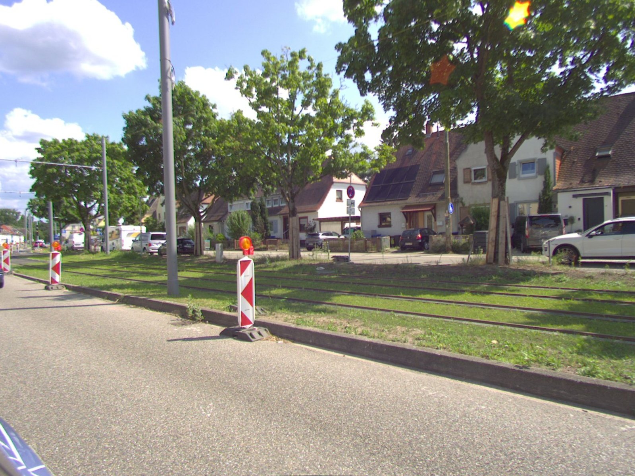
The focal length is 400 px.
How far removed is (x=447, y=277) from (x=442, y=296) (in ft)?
10.4

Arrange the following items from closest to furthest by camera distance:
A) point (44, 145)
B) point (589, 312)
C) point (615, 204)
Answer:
point (589, 312) → point (615, 204) → point (44, 145)

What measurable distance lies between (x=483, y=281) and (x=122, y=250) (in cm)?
3478

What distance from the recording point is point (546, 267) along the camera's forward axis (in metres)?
13.3

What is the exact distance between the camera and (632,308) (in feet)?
24.0

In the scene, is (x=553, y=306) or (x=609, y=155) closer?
(x=553, y=306)

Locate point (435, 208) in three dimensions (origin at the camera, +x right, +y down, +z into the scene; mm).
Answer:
(8779, -2138, 29489)

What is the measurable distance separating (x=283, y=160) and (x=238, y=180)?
6.59 metres

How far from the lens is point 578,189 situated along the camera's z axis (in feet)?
76.0

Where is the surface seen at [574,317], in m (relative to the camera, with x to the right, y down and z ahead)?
(4.36, 1.31, 6.69)

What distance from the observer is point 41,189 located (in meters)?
41.5

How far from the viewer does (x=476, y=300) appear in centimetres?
873

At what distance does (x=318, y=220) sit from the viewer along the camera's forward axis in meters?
37.9

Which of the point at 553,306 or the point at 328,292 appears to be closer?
the point at 553,306

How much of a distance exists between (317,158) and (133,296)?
10.9 m

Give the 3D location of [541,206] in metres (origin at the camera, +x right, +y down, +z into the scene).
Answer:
(13.89, -1.92, 24.46)

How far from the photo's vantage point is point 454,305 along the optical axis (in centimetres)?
817

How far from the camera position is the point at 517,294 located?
946 cm

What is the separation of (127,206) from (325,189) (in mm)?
20880

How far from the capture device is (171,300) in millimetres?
9329

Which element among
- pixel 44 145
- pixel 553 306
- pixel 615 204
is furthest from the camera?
pixel 44 145

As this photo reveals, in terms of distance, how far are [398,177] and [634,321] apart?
28103 mm

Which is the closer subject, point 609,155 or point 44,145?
point 609,155
